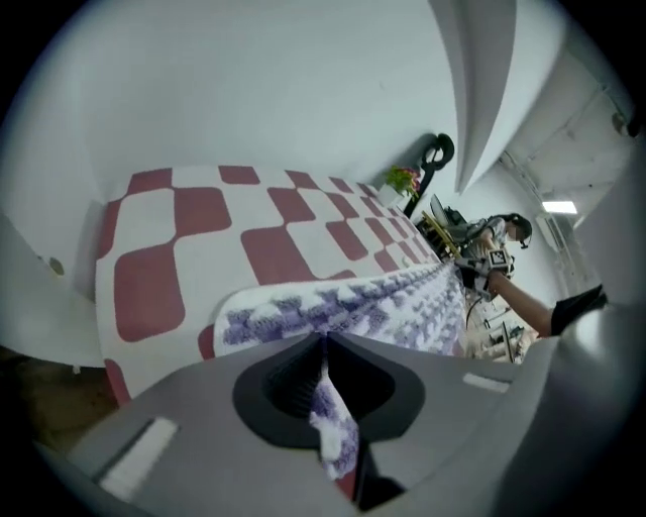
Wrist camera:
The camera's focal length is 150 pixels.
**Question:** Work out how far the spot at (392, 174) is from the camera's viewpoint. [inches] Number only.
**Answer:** 17.2

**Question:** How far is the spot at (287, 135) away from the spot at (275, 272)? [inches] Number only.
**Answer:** 12.1

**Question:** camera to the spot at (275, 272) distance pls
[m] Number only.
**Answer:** 0.164

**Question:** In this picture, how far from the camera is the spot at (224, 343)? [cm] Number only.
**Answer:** 11.1

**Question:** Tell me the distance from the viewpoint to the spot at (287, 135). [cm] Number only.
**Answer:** 27.7

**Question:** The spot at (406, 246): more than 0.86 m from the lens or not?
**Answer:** No.

